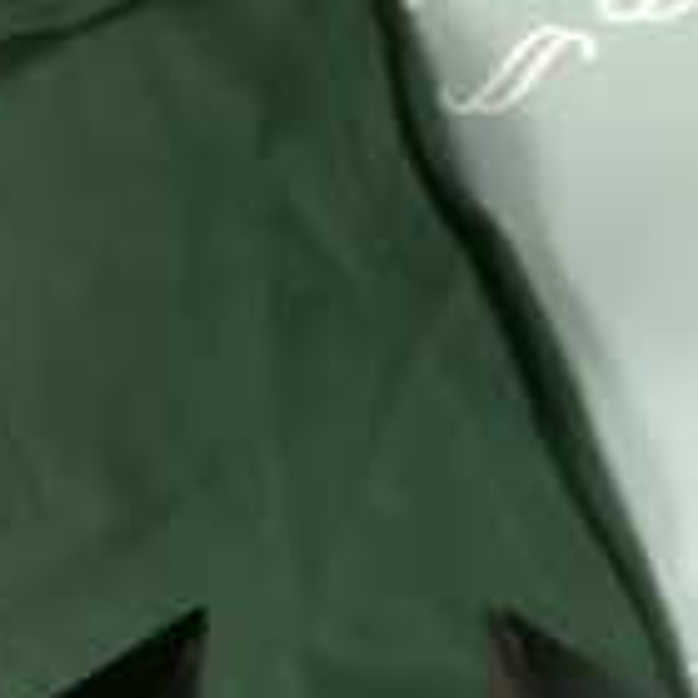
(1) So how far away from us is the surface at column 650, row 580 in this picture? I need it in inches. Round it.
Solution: 9 in
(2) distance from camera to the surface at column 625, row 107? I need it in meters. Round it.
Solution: 0.20 m
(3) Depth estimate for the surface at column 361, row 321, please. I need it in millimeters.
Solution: 243 mm
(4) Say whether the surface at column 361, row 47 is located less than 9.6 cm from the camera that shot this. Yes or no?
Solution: No
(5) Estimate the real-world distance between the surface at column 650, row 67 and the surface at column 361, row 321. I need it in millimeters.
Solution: 80 mm
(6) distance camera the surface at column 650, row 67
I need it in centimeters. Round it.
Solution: 19 cm
